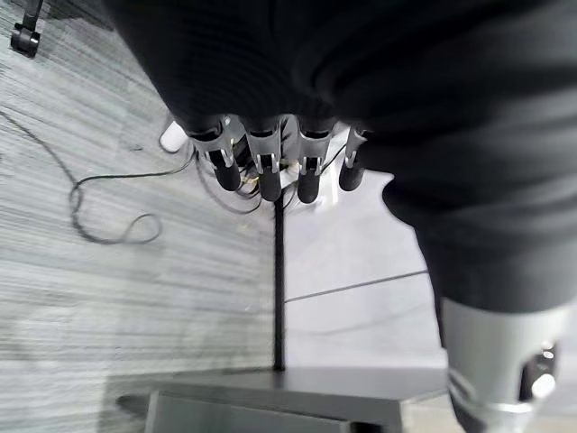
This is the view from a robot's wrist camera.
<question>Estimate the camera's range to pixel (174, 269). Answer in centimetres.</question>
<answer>~71.4 centimetres</answer>
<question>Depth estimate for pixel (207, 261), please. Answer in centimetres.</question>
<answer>~78.8 centimetres</answer>
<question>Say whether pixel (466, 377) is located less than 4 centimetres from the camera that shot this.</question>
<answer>nope</answer>
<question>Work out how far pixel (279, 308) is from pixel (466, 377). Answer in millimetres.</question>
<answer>~828 millimetres</answer>
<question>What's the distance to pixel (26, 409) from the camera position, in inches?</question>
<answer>~18.2 inches</answer>
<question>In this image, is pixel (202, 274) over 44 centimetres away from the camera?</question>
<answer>yep</answer>
